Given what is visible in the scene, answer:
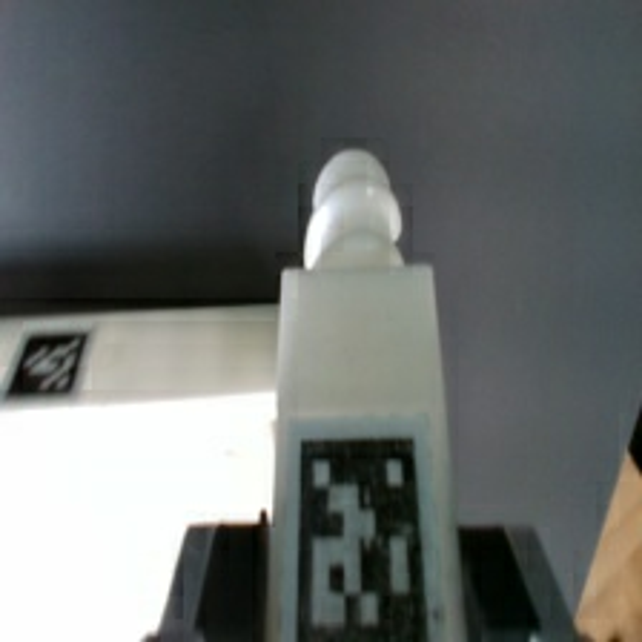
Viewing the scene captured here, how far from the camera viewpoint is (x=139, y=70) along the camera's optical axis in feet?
0.476

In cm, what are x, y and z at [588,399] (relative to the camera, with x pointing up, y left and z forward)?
(-2.3, -12.7, 21.9)

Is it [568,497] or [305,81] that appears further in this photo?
[568,497]

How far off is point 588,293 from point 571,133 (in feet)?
0.155

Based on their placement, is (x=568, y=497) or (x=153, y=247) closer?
(x=153, y=247)

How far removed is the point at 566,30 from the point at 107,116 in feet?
0.518

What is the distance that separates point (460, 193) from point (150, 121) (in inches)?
4.45

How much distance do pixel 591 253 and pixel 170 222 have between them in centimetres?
17.0

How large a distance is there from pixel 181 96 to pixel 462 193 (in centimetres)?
10.5

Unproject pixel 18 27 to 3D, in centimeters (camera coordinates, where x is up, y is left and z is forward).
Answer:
(4.9, 9.3, 13.7)

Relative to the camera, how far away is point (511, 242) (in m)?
0.185

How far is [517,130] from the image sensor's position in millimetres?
170

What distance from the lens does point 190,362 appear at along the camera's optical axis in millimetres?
154

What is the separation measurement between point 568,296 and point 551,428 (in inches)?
1.71

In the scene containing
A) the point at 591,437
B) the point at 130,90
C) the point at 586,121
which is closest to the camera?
the point at 130,90

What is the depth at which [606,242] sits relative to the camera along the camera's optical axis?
0.627ft

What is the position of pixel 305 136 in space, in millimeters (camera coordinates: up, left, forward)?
(36, 7, 160)

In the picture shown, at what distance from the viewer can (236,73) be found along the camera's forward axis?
150 millimetres

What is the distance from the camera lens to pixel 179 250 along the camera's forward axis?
166mm

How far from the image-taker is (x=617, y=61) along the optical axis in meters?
0.167

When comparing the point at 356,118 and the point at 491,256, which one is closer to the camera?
the point at 356,118

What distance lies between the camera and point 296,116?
15.8cm

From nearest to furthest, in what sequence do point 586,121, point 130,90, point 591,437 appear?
point 130,90 < point 586,121 < point 591,437
